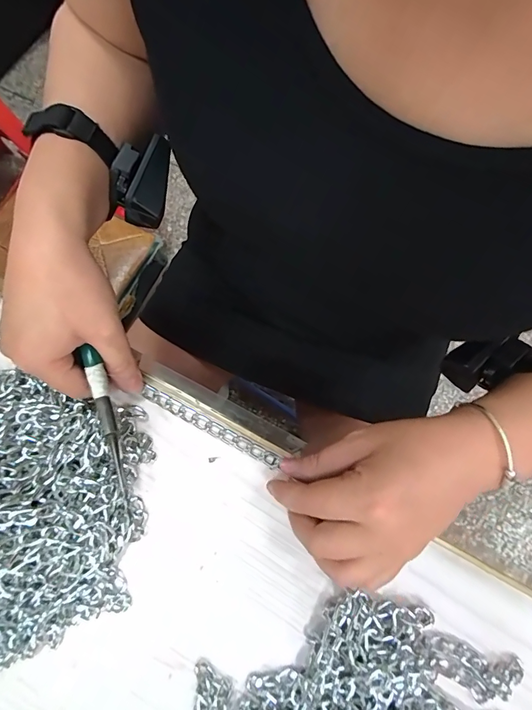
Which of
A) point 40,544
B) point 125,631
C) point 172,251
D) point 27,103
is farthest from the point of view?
point 27,103

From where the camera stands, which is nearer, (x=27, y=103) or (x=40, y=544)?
(x=40, y=544)

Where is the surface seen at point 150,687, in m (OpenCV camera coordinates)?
(-0.080, 0.229, 0.262)

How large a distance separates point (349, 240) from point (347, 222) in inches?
0.90

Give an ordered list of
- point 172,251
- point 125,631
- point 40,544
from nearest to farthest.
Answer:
point 40,544
point 125,631
point 172,251

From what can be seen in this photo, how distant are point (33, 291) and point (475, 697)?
0.40 meters

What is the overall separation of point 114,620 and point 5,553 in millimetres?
91

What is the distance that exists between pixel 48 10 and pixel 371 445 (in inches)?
74.40

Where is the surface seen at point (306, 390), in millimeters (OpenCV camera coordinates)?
(53, 47, 501)

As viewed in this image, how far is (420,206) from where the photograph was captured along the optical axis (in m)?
0.44

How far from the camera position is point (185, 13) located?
226mm

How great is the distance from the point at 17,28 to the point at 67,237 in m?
1.64

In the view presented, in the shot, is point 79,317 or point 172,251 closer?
point 79,317

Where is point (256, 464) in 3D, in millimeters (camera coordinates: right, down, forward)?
(-7, 86, 297)

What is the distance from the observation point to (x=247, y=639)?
0.27 m

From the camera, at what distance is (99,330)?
0.26 metres

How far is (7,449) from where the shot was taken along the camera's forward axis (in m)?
0.27

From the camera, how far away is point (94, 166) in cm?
27.6

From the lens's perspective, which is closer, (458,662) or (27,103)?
(458,662)

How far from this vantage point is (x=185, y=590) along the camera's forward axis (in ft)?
0.90

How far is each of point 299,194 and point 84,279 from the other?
0.33m

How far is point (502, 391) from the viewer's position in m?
0.28

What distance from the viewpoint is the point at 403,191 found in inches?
17.58
